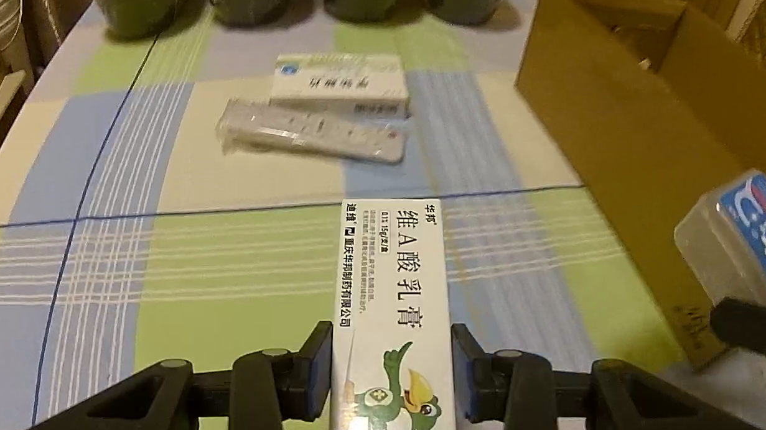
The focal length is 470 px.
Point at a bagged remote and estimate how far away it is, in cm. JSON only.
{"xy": [310, 130], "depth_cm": 36.9}
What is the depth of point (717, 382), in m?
0.272
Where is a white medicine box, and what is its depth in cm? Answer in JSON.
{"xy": [340, 86], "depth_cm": 39.7}
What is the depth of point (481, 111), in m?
0.438
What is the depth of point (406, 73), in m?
0.464
